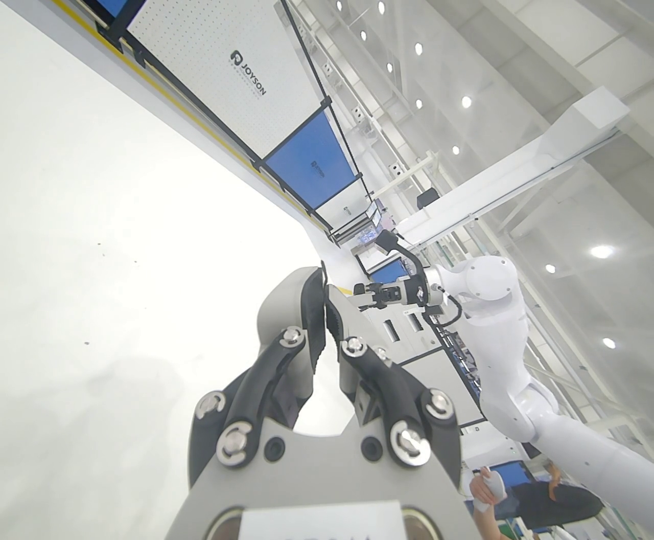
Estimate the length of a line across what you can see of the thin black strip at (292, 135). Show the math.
Real span ≈ 87.0 cm
Edge pixels: (264, 162), (331, 98)
Span in the image = sqrt((331 - 264)^2 + (162 - 98)^2) = 93 px
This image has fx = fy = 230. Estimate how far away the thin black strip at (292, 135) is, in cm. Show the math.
Distance from the camera = focal length * real span / span in the image = 230 * 87.0 / 93 = 215.2 cm
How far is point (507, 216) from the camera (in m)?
4.158
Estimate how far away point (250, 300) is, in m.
0.350
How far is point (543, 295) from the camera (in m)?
4.412
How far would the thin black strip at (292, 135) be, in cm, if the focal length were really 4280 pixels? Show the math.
Distance from the camera = focal length * real span / span in the image = 4280 * 87.0 / 93 = 4003.9 cm
